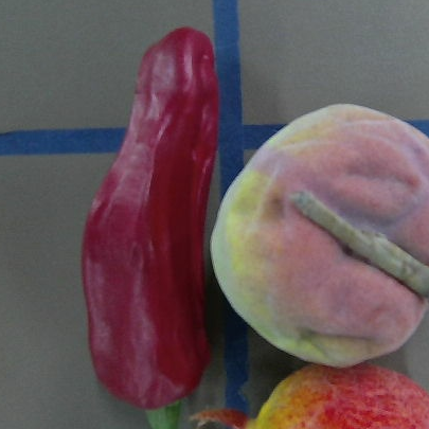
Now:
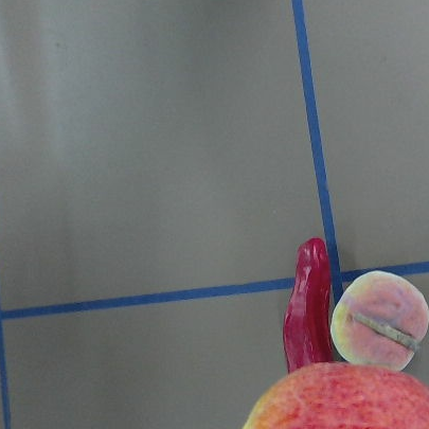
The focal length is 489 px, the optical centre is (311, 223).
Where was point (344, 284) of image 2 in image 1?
[251, 149]
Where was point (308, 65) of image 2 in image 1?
out of view
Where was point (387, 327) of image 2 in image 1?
[378, 241]
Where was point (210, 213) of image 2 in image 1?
out of view
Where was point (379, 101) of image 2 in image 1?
out of view
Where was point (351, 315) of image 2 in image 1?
[280, 198]
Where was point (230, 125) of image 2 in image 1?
out of view
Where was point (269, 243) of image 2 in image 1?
[77, 39]
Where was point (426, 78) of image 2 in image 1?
out of view
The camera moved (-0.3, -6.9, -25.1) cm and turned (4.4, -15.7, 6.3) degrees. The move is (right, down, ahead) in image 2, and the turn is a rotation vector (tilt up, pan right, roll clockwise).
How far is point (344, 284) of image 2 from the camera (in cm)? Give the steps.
Match in image 1: (251, 149)
Lens distortion: small
With the camera's turn undone = (251, 149) rotated by (-4.4, 15.7, -6.3) degrees = (380, 187)
Disparity in y = 187 - 284 = -97 px
Pixels from centre = 187 - 223 = -36 px
Depth = (focal length * move down - pixels from centre * move ahead) / disparity = (489 * (-6.9) - (-36) * (-25.1)) / (-97) = (-3374.1 - 903.6) / (-97) = -4277.7 / (-97) = 44.1 cm
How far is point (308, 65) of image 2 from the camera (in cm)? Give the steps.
Match in image 1: out of view, so can't triangulate
Depth: about 46.4 cm
